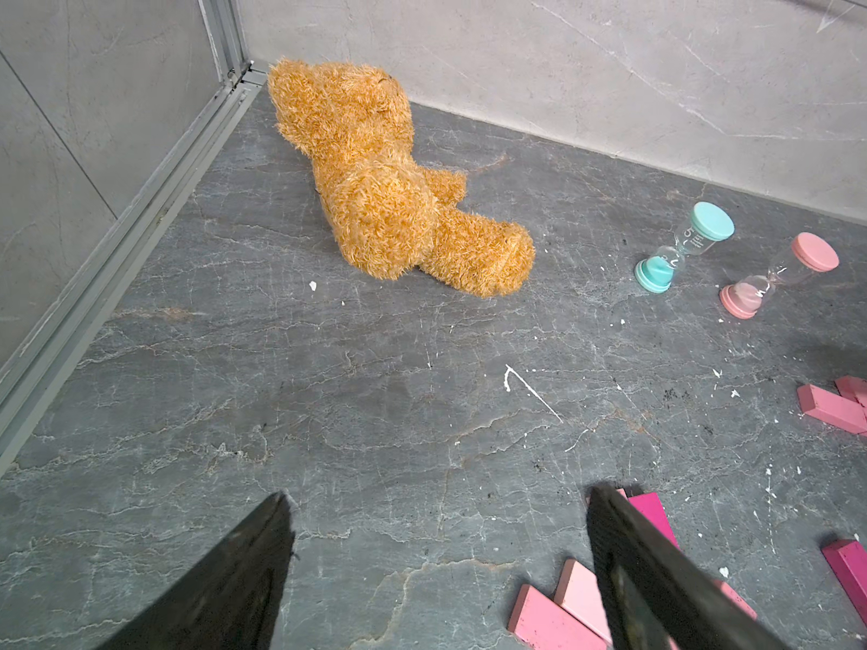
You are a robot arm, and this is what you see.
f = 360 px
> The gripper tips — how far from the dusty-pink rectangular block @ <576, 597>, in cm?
about 23.3 cm
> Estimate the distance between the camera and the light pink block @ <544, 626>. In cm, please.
about 24.3 cm
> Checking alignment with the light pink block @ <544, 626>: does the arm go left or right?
right
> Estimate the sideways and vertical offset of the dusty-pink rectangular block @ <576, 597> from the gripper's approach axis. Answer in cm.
right 9.4 cm / down 19.7 cm
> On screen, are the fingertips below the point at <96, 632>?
no
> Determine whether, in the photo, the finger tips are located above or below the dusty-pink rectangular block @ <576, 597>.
above
